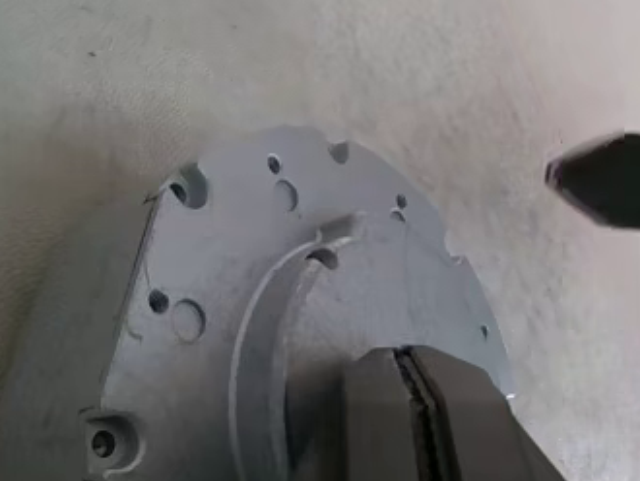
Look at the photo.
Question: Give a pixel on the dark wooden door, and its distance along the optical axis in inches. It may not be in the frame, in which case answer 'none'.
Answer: none

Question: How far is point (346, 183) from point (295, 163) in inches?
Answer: Approximately 0.5 inches

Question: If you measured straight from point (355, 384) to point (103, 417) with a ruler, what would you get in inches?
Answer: Approximately 1.2 inches

